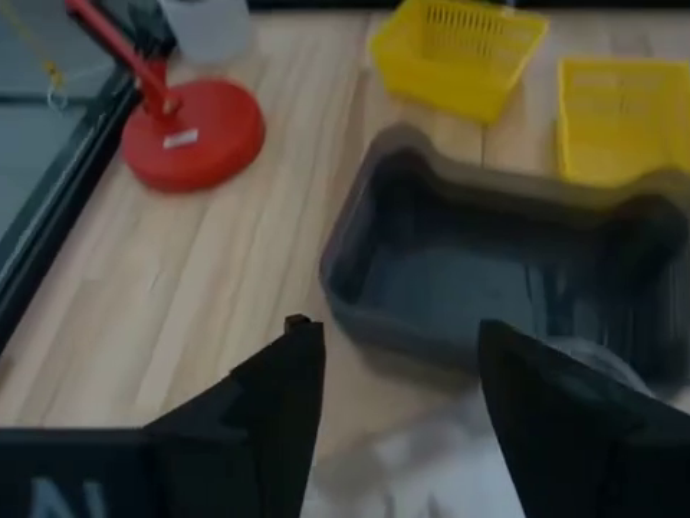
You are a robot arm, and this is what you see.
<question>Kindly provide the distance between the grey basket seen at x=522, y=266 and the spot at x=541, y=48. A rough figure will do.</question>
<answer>Estimated: 0.31 meters.</answer>
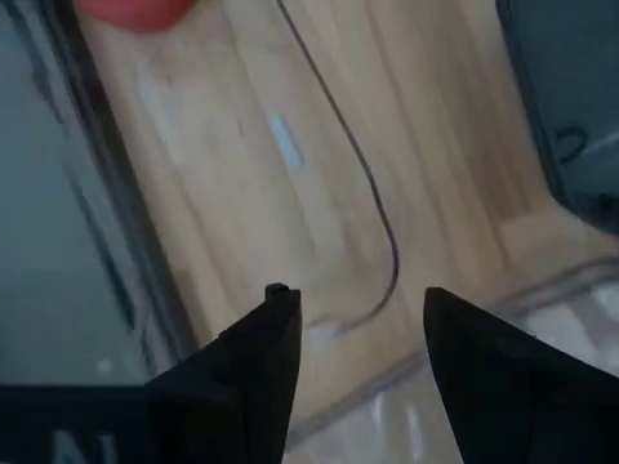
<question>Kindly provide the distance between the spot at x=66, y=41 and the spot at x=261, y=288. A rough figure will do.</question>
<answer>Estimated: 0.26 meters.</answer>
